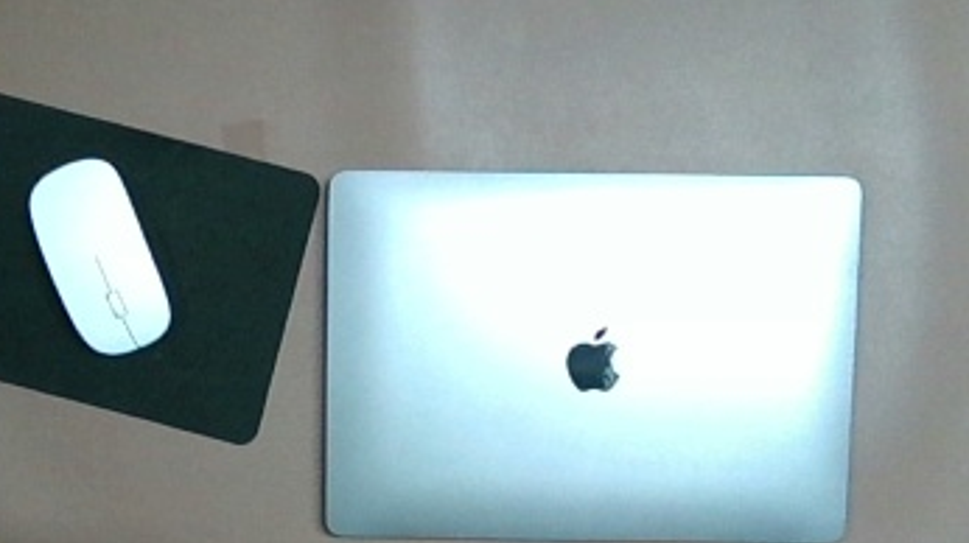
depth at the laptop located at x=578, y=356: 62.6 centimetres
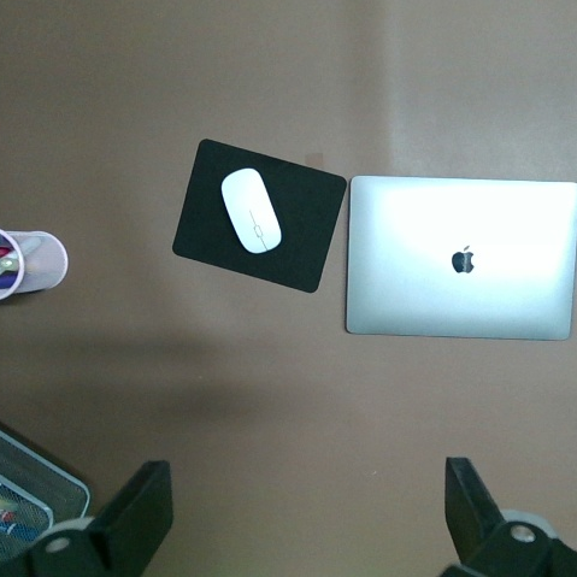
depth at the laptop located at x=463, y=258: 62.4 centimetres
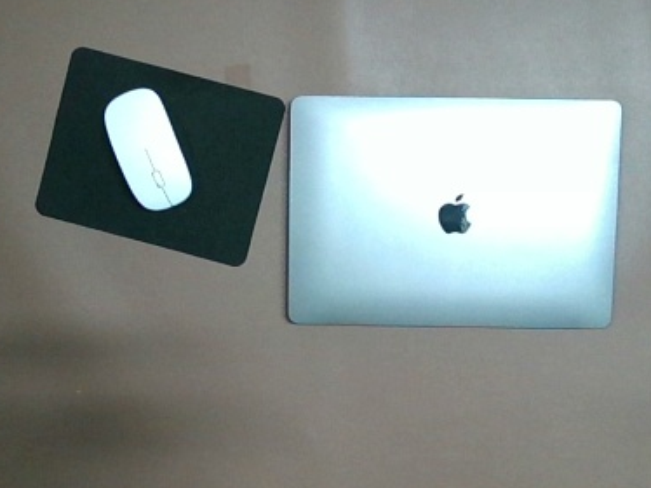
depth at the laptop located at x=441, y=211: 62.6 centimetres
